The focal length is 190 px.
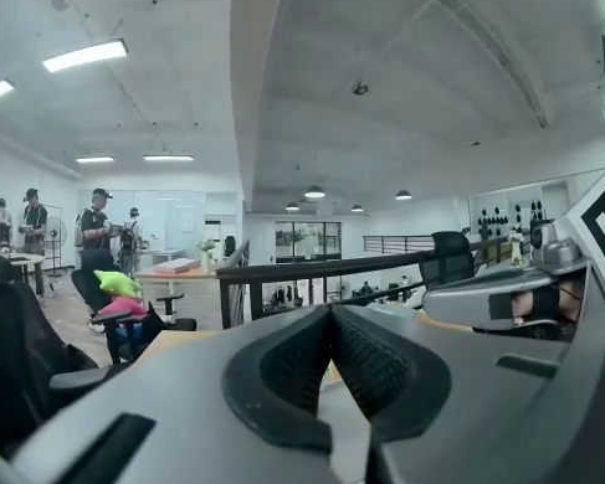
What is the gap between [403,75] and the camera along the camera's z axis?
78.21 inches

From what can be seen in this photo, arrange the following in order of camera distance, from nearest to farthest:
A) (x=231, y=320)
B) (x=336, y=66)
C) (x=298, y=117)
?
(x=231, y=320), (x=336, y=66), (x=298, y=117)

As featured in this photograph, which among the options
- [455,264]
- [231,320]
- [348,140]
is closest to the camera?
[231,320]

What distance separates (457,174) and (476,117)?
2.322 meters

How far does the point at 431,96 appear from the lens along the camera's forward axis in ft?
7.583

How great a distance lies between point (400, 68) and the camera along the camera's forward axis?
6.153 feet

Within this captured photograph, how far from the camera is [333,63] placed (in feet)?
6.528

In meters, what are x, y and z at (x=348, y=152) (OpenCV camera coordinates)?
(1.310, -2.612, 4.916)

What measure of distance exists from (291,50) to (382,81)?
61.05 inches

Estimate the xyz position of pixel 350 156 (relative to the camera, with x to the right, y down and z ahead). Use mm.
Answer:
(1462, -2602, 5213)

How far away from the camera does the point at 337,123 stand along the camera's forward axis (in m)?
3.605

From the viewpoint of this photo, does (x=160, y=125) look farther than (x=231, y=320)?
Yes

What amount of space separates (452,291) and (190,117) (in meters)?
5.011

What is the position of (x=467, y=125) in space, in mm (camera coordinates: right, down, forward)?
(3891, -2664, 2893)

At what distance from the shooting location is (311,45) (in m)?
1.684

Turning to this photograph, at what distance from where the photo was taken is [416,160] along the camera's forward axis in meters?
5.168

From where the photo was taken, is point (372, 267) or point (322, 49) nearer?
point (372, 267)

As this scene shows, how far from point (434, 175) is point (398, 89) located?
3.988 metres

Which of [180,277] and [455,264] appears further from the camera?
[180,277]

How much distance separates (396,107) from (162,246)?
21.055ft

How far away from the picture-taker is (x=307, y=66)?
2079 mm

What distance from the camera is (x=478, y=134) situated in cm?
310.0

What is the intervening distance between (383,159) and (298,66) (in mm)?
4193
